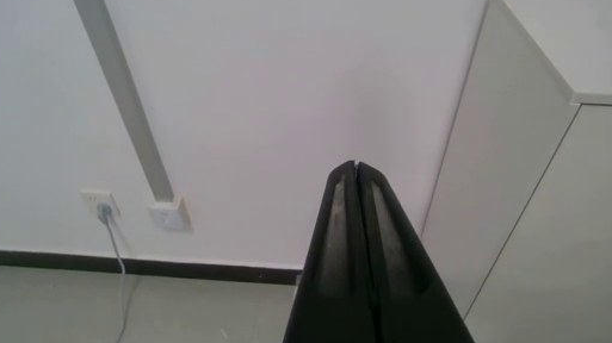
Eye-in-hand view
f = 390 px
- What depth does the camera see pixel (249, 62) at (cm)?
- It's 68.8 centimeters away.
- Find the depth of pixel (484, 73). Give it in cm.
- 57.1 centimeters or so.
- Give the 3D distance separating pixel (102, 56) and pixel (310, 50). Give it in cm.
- Looks like 35.5 centimeters.
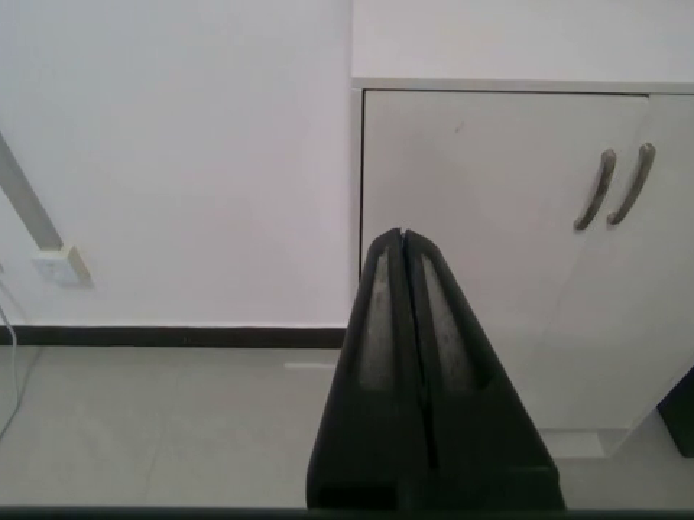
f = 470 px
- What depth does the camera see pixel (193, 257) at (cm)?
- It's 100.6 centimeters away.
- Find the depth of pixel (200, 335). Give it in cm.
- 116.6 centimeters or so.
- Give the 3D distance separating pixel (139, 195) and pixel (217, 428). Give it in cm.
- Looks like 52.9 centimeters.
